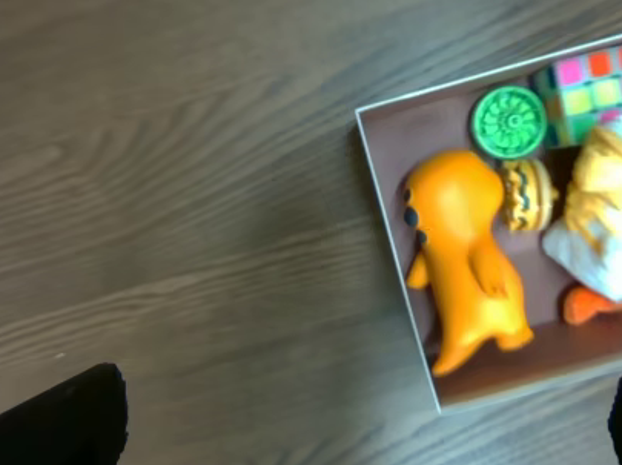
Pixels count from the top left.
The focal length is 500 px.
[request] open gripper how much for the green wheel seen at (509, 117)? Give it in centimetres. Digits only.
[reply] 5
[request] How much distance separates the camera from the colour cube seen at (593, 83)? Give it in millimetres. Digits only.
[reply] 315
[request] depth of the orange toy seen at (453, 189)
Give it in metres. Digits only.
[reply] 0.32
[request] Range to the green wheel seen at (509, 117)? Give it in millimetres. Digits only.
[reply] 348
